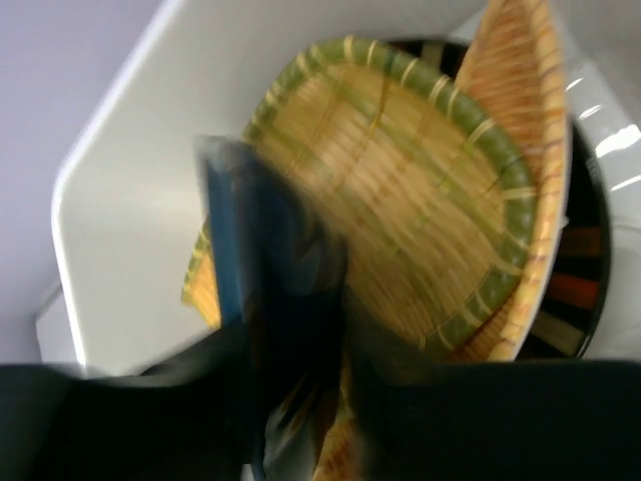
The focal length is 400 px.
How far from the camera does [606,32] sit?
0.198m

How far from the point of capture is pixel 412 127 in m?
0.201

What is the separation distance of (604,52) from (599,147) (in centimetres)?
4.8

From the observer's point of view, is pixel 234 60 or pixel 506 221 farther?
pixel 234 60

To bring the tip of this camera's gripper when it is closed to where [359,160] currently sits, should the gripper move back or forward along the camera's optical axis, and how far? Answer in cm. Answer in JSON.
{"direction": "forward", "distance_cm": 7.9}

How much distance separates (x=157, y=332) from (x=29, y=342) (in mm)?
741

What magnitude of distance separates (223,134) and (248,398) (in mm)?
234

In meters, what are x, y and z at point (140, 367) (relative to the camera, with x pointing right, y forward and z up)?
(-0.128, 0.277, -0.087)

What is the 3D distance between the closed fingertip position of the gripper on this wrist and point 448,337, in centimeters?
6.9

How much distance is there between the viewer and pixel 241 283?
0.113 metres

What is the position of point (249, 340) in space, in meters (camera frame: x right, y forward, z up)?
(-0.017, 0.092, -0.023)

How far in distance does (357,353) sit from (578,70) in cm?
21.9

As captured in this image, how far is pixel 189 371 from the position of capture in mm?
71

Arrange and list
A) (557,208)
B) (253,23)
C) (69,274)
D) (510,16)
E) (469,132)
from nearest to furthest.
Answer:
(557,208) < (510,16) < (469,132) < (253,23) < (69,274)

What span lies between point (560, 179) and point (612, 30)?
0.427 feet

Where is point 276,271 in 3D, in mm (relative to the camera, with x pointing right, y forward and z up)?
(-14, 122, -8)

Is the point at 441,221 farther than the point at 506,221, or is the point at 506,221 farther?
the point at 441,221

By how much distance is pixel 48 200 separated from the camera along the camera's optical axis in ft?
1.655

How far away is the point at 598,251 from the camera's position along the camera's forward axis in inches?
6.35

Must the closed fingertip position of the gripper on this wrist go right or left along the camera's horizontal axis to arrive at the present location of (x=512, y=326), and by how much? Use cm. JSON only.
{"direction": "right", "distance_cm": 6.8}

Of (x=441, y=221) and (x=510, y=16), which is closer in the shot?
(x=510, y=16)

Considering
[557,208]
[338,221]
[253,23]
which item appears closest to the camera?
[557,208]

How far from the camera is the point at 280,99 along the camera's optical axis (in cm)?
23.8

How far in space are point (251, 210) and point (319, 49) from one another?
143mm

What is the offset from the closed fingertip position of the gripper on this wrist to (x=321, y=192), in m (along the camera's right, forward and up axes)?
(0.004, 0.093, 0.050)

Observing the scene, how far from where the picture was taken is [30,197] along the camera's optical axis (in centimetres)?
48.4

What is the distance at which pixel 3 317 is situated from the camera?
2.583 ft
